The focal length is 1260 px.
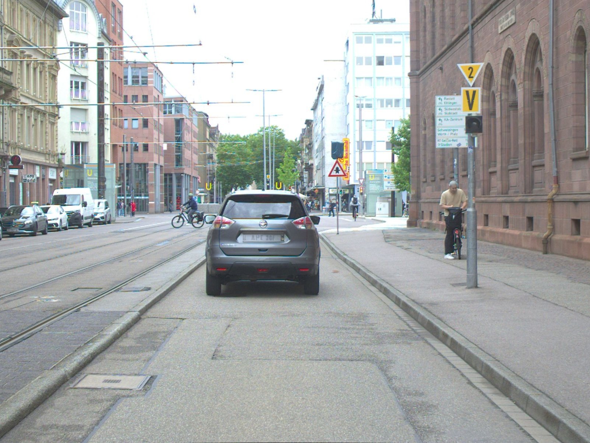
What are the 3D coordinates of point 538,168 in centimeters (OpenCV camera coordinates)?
(662, -143, 3441)

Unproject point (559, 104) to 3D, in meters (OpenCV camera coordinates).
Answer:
(6.54, -2.86, 31.25)

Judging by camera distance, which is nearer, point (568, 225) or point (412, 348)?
point (412, 348)

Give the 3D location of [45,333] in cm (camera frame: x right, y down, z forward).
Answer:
(-270, 121, 1364)

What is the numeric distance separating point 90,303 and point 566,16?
54.7 feet

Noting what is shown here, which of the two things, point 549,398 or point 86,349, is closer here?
point 549,398

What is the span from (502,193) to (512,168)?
10.1ft

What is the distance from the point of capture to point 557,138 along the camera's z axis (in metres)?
31.5

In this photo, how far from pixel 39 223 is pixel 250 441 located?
51707mm

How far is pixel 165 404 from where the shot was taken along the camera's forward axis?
9.52m

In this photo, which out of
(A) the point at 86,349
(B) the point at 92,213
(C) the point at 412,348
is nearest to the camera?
(A) the point at 86,349

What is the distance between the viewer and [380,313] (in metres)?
17.4

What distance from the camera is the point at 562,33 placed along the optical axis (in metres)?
30.7

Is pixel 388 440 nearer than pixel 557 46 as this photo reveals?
Yes

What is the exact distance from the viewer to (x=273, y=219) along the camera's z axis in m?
19.1

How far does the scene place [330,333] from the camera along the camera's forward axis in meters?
14.6

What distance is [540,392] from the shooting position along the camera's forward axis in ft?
31.2

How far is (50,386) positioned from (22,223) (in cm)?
4967

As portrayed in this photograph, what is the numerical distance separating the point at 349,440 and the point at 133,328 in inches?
258

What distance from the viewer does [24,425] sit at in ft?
27.3

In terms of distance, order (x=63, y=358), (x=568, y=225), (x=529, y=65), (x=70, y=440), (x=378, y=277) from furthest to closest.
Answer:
(x=529, y=65) → (x=568, y=225) → (x=378, y=277) → (x=63, y=358) → (x=70, y=440)

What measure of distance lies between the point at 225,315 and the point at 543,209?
17.7 m

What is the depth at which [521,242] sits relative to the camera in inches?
1392
